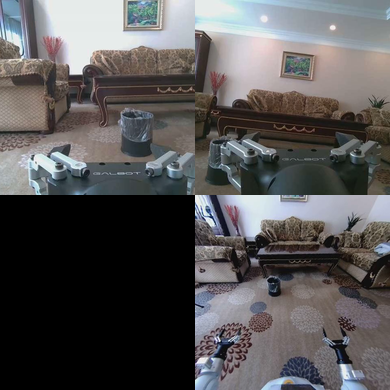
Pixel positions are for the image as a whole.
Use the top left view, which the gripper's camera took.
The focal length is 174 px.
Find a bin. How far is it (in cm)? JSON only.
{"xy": [136, 132], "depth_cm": 109.6}
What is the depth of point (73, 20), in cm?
344.9
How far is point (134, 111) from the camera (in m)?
1.28
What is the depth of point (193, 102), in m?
2.90
